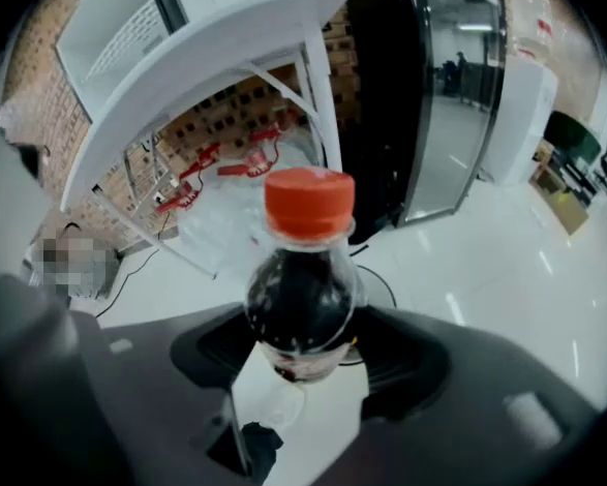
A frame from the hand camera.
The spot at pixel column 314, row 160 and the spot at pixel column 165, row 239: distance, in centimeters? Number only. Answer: 154.6
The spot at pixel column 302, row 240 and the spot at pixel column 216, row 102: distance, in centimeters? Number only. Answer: 83.9
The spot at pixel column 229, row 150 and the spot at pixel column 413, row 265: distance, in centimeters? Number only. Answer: 102.4
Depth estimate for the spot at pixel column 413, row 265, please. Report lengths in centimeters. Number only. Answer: 57.4
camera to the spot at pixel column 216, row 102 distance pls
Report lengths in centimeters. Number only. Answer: 48.2
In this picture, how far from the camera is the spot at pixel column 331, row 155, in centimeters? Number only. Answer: 31.0
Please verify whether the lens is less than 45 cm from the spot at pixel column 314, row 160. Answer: No.
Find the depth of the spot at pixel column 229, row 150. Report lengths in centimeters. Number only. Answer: 67.8
